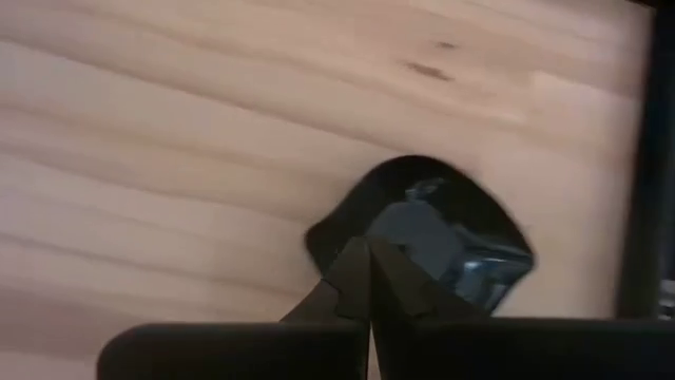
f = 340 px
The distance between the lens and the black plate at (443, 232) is 0.17 m.
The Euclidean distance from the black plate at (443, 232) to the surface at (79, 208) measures 0.18 m.
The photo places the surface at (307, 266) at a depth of 0.18 m.
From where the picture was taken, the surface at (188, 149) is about 0.18 m away.
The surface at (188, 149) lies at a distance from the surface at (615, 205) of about 0.25 m.
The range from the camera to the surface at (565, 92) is 0.20 m.
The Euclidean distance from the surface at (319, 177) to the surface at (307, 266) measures 0.05 m.
